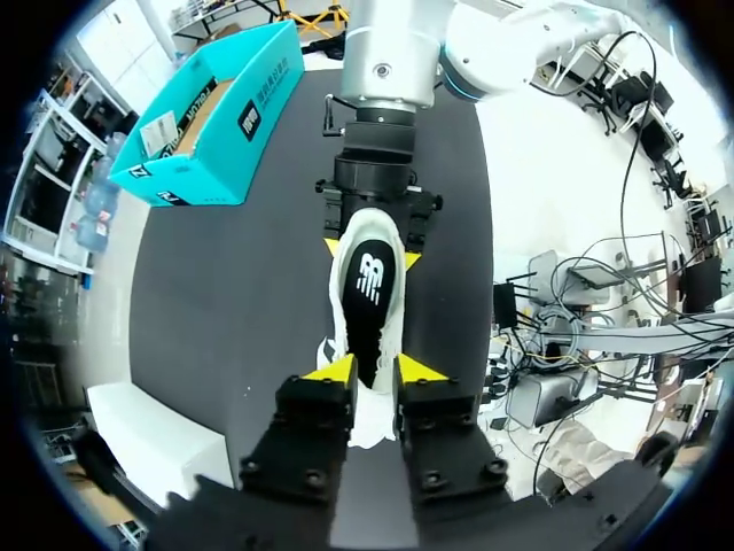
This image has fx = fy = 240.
Of the point at (485,403) and the point at (487,133), the more remote from the camera is the point at (487,133).
The picture puts the point at (540,372) at a depth of 81.2 centimetres.
For the point at (513,375) versus the point at (393,78), the deeper object is the point at (513,375).
